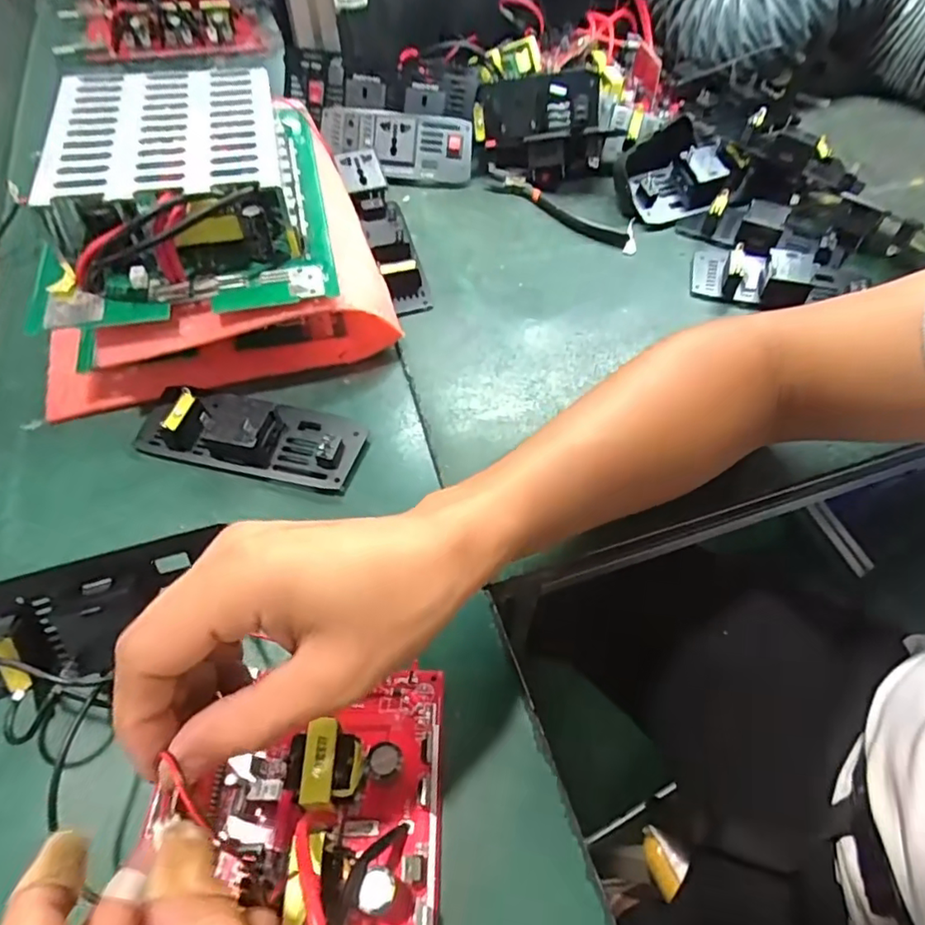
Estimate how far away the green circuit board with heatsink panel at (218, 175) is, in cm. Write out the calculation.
Endpoints: (29, 198), (324, 198)
True size: about 20.2 cm
Apparent size = 324 - 29 = 295 px
Focal length: about 590 px
Depth = focal length * true size / apparent size = 590 * 20.2 / 295 = 40.4 cm
